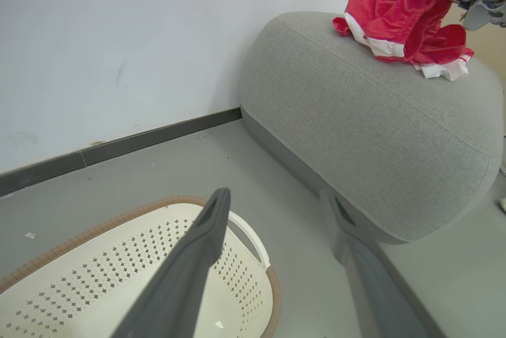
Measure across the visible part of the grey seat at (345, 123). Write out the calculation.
Real size ~ 54.0 cm
Endpoints: (240, 89), (497, 173)
Size in pixels = sqrt((497 - 240)**2 + (173 - 89)**2) = 270 px
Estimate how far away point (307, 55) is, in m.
0.44
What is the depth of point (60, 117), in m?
0.38
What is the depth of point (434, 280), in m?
0.57
